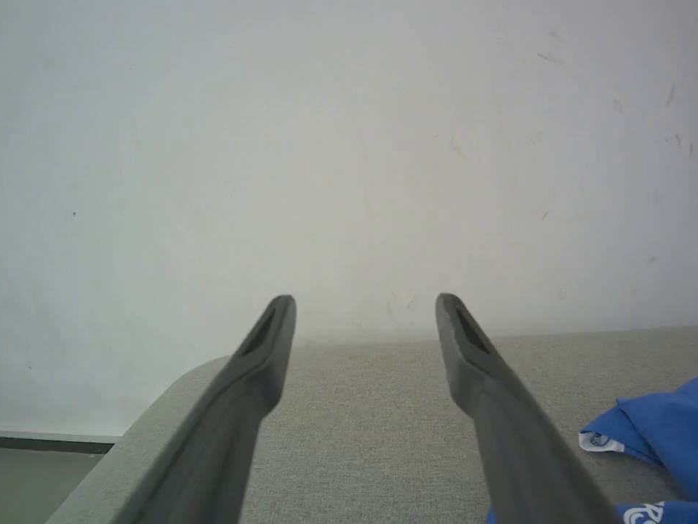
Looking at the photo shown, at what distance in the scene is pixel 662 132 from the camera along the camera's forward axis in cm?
39.8

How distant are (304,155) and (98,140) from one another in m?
0.31

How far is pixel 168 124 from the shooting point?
1.686ft

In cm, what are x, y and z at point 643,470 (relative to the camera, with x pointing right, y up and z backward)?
(20.3, -14.5, -22.8)

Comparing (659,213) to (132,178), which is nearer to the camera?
(659,213)

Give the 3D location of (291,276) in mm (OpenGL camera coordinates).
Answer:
(-92, -23, -588)

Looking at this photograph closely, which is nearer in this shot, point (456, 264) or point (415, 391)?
point (415, 391)

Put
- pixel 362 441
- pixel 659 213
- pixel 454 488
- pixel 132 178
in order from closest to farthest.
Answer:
pixel 454 488, pixel 362 441, pixel 659 213, pixel 132 178

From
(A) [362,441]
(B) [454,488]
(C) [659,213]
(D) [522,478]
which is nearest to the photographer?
(D) [522,478]

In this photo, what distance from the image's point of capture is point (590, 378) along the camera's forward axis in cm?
32.4

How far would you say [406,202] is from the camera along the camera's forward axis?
50.0cm

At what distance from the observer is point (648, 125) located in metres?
0.40

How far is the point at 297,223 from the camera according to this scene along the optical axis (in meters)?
0.55

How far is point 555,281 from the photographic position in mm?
505

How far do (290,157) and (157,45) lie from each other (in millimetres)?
222

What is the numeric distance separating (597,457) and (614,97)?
1.301ft

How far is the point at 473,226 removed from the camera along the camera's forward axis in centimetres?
49.5

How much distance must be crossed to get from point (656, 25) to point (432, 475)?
0.52 meters

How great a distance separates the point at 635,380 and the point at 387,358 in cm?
25.3

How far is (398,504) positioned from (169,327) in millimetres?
552

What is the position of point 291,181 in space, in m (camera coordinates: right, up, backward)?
(-0.082, 0.115, -0.518)

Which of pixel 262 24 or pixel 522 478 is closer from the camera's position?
pixel 522 478

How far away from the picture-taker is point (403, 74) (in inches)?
16.93
